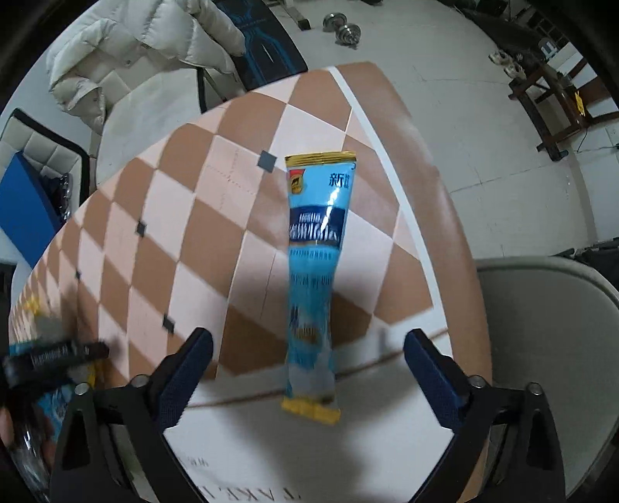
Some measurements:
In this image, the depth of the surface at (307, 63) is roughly 85 centimetres.
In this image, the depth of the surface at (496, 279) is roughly 14 centimetres.
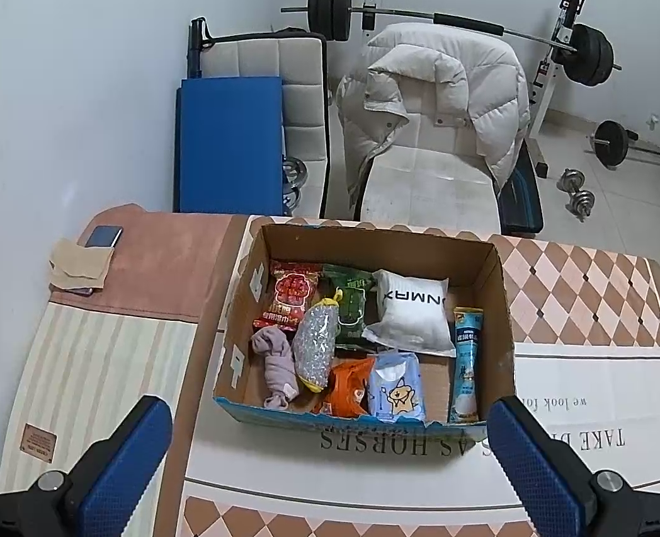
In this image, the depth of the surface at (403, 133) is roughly 120 centimetres.
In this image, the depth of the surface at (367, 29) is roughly 160 centimetres.
